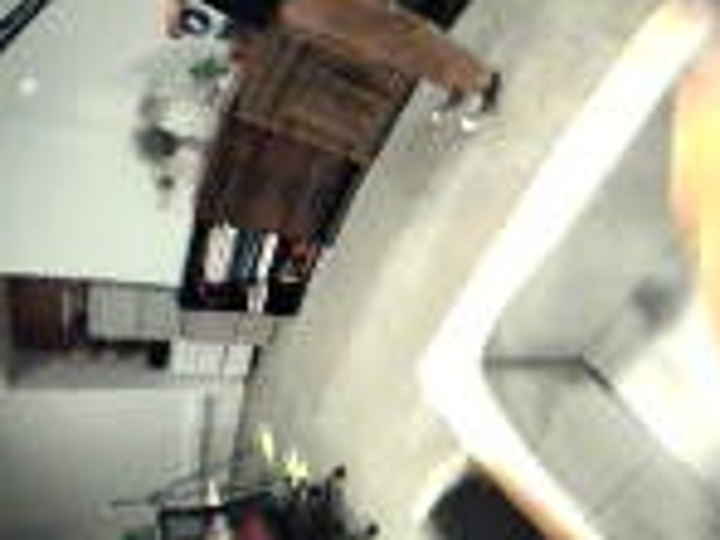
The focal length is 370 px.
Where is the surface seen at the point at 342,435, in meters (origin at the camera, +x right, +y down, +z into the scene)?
(-0.139, 0.920, 2.016)

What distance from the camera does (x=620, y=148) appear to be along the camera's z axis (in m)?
0.146

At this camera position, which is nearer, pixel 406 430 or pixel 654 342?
pixel 654 342

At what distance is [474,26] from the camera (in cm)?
169.3

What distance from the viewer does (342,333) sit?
2.136 m

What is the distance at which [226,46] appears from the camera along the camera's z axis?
1.839 metres

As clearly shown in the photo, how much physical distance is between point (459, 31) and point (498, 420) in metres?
2.141

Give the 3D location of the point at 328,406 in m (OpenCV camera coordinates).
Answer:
(-0.221, 0.800, 2.185)

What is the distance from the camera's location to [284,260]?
2.512 meters

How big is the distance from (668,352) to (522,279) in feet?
0.528

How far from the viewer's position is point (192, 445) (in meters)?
3.300

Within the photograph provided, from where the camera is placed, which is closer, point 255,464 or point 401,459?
point 401,459

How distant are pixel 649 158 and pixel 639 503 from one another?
0.199 meters

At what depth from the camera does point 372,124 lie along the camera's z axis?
2055 millimetres

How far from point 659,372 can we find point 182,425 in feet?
12.235

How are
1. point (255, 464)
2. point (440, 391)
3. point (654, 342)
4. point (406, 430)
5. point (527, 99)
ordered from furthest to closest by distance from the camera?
point (255, 464) → point (406, 430) → point (527, 99) → point (440, 391) → point (654, 342)

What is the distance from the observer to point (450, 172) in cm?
160.1

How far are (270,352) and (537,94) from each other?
2.662 m

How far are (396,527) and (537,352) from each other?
1.774m

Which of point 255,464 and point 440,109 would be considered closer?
point 440,109

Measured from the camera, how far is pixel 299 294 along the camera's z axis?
2.663 metres

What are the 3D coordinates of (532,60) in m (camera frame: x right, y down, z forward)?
(0.630, -0.900, 1.326)

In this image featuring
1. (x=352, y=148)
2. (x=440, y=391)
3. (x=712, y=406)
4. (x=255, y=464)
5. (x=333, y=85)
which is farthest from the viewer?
(x=255, y=464)
